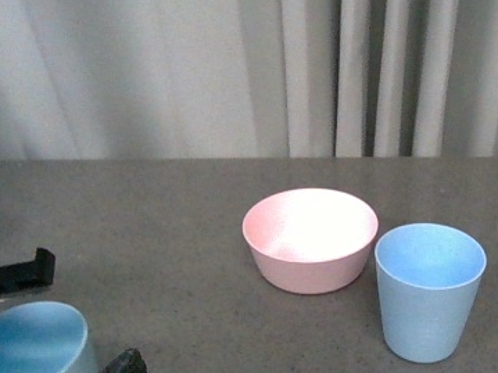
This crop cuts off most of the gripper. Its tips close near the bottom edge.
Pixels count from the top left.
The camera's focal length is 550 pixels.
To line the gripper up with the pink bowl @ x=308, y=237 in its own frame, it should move 2.7 centimeters left and 20.3 centimeters down.
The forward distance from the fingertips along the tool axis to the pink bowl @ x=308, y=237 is 39.6 centimeters.
